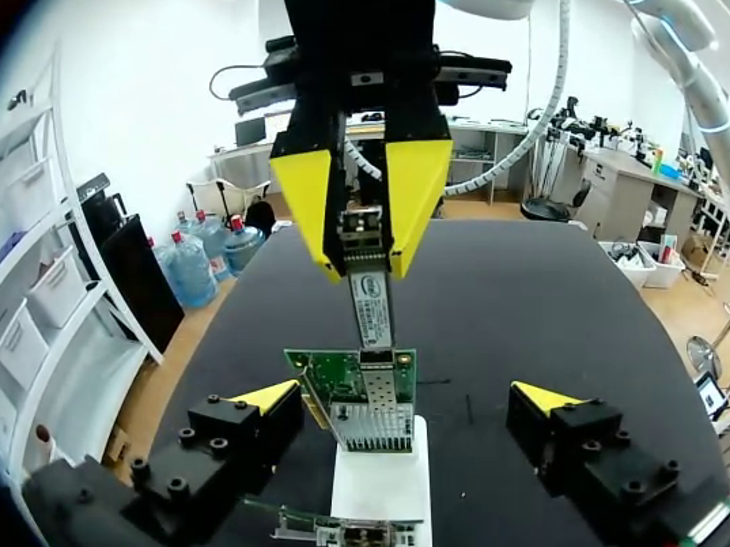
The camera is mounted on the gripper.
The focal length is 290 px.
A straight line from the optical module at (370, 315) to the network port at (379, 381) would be 4 centimeters long.
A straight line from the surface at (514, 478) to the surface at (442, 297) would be 25 centimeters long.
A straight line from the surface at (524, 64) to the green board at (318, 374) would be 308 centimeters long.
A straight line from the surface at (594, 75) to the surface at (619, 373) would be 317 centimeters long.
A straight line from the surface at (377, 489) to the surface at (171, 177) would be 245 centimeters long.
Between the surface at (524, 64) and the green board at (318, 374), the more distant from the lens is the surface at (524, 64).
